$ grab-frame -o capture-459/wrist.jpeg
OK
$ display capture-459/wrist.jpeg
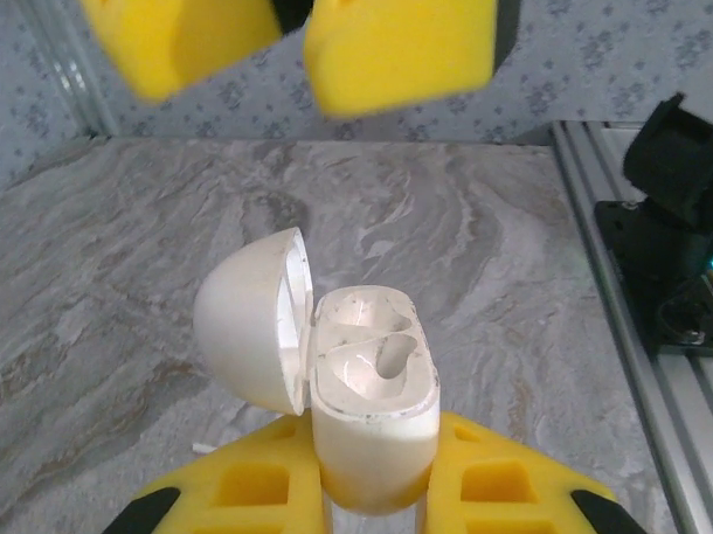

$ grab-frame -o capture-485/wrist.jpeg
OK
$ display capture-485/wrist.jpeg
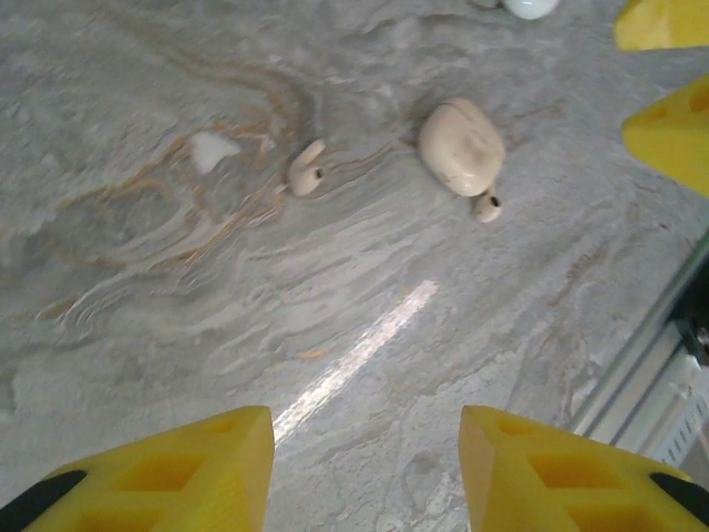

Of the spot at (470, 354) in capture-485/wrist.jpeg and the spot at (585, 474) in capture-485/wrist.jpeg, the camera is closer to the spot at (585, 474) in capture-485/wrist.jpeg.
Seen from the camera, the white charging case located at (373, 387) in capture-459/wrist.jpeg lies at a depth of 72 mm.
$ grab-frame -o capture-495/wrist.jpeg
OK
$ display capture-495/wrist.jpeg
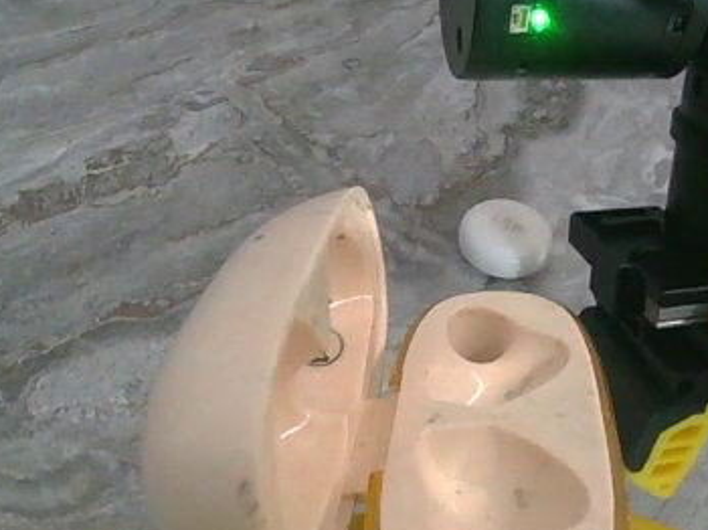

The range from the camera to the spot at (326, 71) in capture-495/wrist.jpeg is 539 mm.
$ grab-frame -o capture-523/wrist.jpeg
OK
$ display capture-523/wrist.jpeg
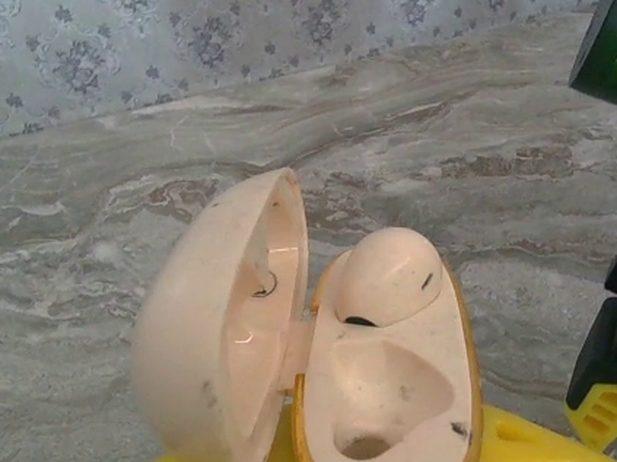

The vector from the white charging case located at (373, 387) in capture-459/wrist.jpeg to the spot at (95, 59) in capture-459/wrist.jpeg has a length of 827 mm.
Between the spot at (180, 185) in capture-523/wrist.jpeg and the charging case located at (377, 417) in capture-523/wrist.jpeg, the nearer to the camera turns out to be the charging case located at (377, 417) in capture-523/wrist.jpeg.
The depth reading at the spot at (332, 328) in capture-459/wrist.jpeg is 81 mm.
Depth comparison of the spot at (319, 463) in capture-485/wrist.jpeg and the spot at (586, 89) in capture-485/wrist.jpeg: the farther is the spot at (586, 89) in capture-485/wrist.jpeg.
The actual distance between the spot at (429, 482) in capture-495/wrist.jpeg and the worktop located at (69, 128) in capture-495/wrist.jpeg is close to 456 mm.
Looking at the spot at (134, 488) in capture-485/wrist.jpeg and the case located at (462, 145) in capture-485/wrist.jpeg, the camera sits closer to the spot at (134, 488) in capture-485/wrist.jpeg.
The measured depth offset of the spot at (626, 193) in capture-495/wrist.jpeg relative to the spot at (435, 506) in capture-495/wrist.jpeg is 391 mm.
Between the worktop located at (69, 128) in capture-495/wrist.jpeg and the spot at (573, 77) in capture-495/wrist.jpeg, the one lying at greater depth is the worktop located at (69, 128) in capture-495/wrist.jpeg.
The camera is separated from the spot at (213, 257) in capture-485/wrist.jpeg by 205 mm.
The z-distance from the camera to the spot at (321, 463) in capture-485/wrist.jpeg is 232 mm.
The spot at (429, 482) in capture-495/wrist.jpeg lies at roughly 72 mm from the camera.
